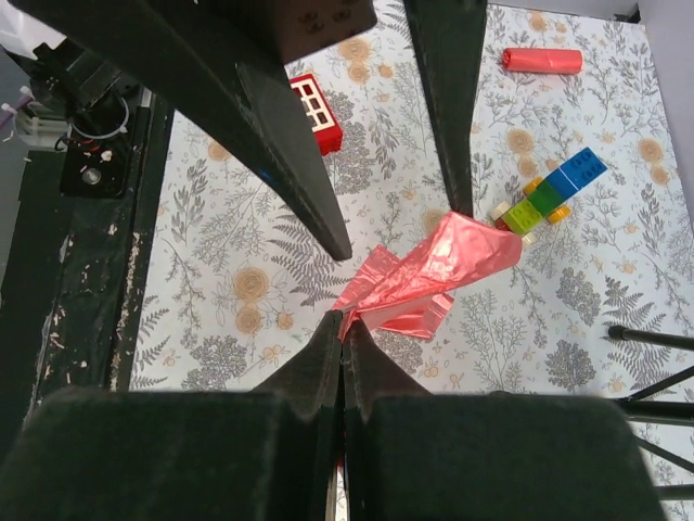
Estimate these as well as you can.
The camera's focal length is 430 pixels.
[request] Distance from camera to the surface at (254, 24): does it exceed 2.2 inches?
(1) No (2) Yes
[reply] 2
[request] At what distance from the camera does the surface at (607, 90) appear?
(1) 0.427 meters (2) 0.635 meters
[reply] 2
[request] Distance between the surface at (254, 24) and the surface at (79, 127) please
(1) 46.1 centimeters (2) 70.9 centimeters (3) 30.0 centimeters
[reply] 1
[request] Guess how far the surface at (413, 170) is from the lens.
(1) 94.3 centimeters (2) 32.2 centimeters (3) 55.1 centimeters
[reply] 3
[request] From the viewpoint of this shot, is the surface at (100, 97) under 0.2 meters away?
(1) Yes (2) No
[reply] 2
